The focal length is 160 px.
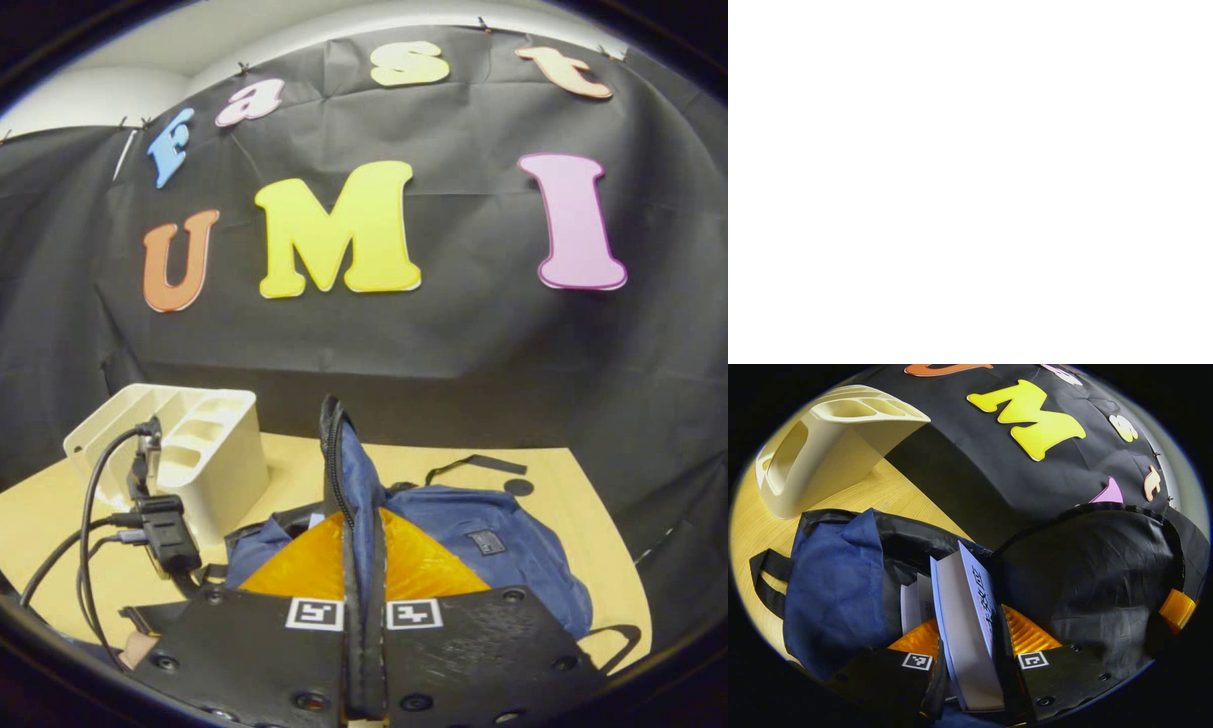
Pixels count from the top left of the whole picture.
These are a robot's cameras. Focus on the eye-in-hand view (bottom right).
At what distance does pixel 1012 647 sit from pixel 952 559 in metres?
0.093

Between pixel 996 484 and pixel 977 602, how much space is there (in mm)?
422

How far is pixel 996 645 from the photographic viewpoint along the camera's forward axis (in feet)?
0.304

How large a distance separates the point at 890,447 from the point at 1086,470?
59.1 cm

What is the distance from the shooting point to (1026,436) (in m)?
0.353

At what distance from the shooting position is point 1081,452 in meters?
0.363

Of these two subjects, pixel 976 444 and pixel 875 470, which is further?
pixel 976 444

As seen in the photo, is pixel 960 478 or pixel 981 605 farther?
pixel 960 478

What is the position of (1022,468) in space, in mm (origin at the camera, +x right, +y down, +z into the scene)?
(157, -271, 418)

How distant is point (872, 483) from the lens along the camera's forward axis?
262 millimetres

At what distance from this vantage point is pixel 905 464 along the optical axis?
381 mm

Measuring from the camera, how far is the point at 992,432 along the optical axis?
35.0 centimetres

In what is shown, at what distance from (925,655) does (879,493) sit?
318mm

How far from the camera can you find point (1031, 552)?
0.150 m

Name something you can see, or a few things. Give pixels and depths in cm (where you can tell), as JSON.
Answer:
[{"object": "table", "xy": [876, 496], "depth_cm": 26.1}, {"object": "book", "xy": [966, 632], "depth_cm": 9.8}, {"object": "schoolbag", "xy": [831, 591]}, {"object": "bookshelf", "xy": [822, 444]}]

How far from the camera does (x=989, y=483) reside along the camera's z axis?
1.417ft

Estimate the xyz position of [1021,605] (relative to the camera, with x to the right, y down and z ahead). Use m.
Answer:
(0.046, 0.062, 0.130)

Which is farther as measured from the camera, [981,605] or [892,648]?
[981,605]
